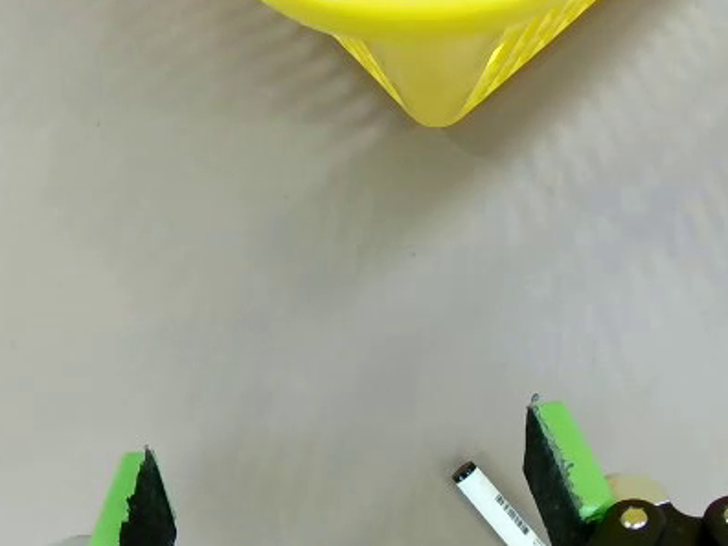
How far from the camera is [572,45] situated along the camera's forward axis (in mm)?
247

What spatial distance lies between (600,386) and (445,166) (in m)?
0.102

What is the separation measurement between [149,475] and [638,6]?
24.8 centimetres

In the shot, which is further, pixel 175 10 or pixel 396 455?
pixel 175 10

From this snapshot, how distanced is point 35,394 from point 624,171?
25.7cm

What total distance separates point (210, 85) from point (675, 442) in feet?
0.766

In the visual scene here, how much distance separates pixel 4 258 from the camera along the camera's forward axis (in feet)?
0.866

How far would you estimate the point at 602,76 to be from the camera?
24.5 cm

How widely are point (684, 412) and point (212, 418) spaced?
0.183 m

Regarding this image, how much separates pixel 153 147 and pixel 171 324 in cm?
7.3

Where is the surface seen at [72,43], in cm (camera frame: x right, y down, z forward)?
(-13.1, -10.3, 26.7)

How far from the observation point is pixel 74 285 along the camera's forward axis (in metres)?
0.260

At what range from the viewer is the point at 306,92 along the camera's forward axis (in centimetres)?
25.5

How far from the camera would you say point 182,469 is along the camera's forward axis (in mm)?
250

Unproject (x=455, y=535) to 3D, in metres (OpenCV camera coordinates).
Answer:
(0.036, 0.100, 0.238)

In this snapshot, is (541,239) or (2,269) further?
(2,269)

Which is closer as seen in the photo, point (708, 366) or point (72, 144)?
point (708, 366)

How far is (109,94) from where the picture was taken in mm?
264

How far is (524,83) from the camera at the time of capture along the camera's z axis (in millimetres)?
248

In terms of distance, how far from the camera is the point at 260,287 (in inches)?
9.92

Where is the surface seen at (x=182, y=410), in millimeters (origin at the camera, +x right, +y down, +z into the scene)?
(-70, 55, 252)
